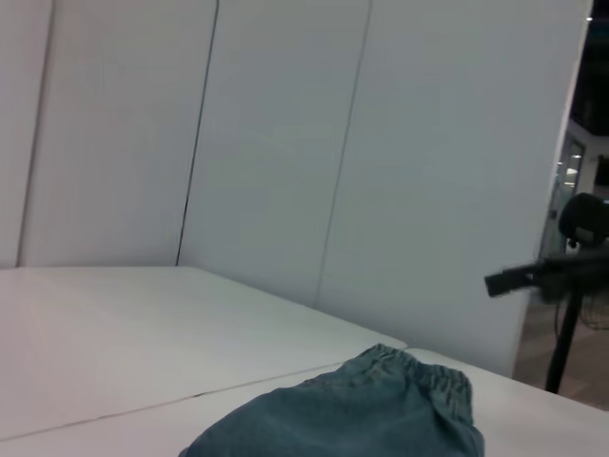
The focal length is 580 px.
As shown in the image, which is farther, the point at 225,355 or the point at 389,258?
the point at 389,258

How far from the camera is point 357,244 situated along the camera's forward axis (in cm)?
115.8

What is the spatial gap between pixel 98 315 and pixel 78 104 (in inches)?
17.73

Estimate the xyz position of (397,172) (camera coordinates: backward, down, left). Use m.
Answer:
(-1.121, -0.114, -0.192)

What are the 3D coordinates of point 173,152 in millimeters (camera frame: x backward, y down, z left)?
(-1300, -177, 278)

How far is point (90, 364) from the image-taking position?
0.655m

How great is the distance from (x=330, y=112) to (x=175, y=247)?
483 mm

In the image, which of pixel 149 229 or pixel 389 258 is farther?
pixel 149 229

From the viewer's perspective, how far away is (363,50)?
117.3cm

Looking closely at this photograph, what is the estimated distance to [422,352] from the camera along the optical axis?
37.47 inches

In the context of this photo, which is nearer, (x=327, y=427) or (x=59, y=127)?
(x=327, y=427)

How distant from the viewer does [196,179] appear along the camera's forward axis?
137.1 cm

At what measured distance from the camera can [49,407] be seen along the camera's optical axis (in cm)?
53.2

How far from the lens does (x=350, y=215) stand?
1.174 metres

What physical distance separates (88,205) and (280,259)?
40.6 cm

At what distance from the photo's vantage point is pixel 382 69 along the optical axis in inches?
45.22

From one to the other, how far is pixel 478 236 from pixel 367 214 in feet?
0.743
